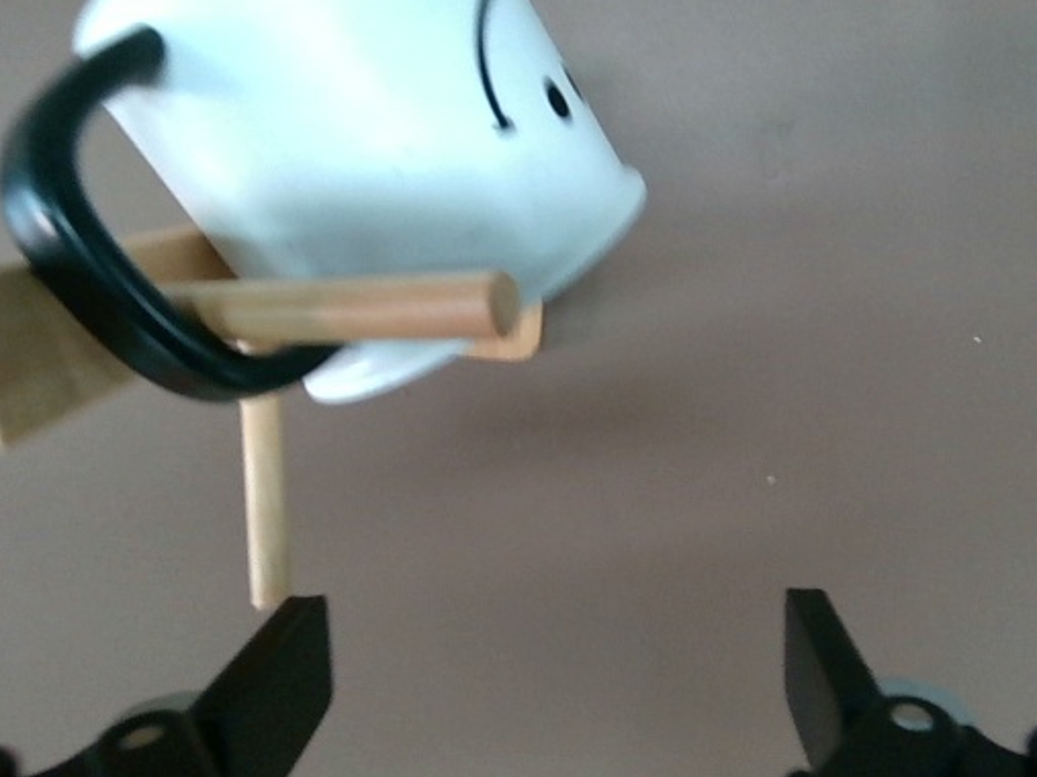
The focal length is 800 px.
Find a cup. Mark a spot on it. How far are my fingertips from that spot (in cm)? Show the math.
Where the fingertips would meet: pixel (562, 613), depth ≈ 16.4 cm
Cup: pixel (356, 105), depth ≈ 13.7 cm
Ahead = object depth - fingertip depth = 13.7 - 16.4 = -2.7 cm
Right of the fingertips ≈ -3.4 cm
Down from the fingertips ≈ -9.8 cm
Distance = √(ahead² + right² + down²) = √((-2.7)² + (-3.4)² + (-9.8)²) = 10.7 cm
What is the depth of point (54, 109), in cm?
11.6
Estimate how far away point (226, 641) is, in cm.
48.7
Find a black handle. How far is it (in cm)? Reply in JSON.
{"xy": [76, 258], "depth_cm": 11.3}
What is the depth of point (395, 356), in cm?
15.2
